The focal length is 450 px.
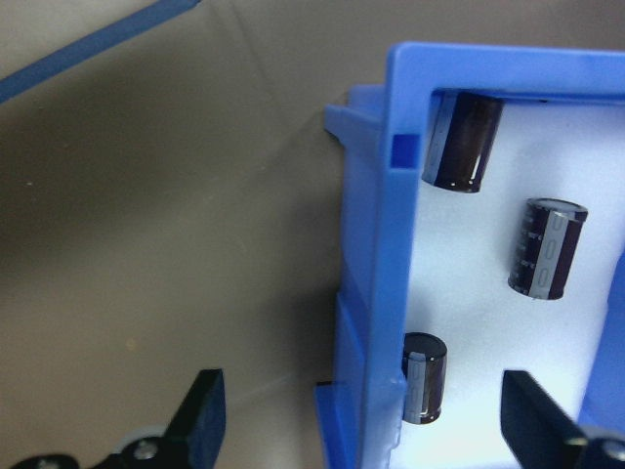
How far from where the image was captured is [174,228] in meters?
0.27

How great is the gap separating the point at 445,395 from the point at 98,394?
23.5 centimetres

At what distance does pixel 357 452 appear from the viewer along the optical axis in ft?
0.58

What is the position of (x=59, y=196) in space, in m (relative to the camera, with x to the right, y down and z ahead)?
(-0.149, -0.022, 0.261)

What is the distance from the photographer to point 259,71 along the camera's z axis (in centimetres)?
25.1

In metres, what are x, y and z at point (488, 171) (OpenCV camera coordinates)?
(0.101, -0.037, 0.264)

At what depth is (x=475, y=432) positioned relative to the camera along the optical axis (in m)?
0.33

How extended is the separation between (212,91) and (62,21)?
0.08m

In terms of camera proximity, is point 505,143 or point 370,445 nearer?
point 370,445

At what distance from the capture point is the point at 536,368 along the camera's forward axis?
0.31 m

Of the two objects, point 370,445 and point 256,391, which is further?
point 256,391

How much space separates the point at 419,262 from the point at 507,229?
0.06 metres

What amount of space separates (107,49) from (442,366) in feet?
0.85

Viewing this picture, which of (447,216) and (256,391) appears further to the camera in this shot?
(256,391)

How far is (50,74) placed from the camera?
0.790ft

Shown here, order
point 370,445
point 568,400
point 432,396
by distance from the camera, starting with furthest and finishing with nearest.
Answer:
point 568,400 > point 432,396 > point 370,445

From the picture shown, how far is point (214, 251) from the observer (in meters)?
0.28

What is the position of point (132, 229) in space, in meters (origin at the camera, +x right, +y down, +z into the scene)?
(-0.110, -0.004, 0.270)

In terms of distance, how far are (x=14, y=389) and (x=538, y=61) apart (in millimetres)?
343

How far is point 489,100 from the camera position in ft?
0.70

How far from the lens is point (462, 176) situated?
226mm

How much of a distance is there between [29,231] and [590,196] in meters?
0.34

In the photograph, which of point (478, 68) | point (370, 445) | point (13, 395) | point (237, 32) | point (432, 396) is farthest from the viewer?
point (13, 395)
